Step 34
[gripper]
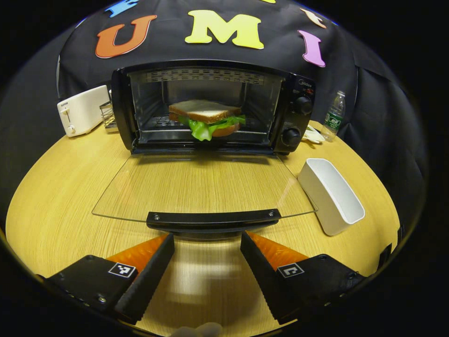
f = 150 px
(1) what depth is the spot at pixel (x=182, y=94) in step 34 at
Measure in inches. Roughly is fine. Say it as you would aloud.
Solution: Thirteen inches.
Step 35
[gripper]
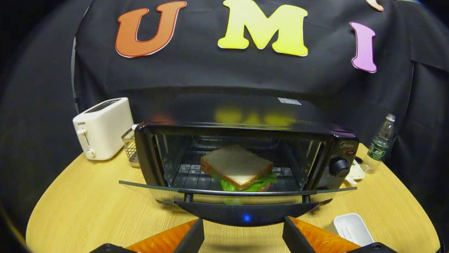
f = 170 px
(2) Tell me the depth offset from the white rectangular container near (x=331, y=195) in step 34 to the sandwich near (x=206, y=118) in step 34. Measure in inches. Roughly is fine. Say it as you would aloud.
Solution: Two inches.
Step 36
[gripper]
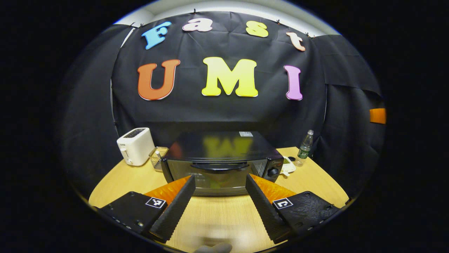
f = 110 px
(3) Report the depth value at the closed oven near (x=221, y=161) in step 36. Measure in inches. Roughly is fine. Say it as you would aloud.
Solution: Nine inches.
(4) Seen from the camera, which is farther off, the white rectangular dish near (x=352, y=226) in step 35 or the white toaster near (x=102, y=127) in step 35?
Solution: The white toaster.
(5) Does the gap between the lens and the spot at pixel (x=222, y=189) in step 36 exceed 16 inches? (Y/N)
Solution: N.
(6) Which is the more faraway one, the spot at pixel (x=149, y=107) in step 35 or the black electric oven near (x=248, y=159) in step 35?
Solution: The spot at pixel (x=149, y=107) in step 35.
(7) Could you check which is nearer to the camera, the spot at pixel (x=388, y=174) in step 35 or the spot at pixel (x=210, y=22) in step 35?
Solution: The spot at pixel (x=388, y=174) in step 35.
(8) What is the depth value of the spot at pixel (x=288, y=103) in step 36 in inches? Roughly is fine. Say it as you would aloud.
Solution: Twenty-four inches.
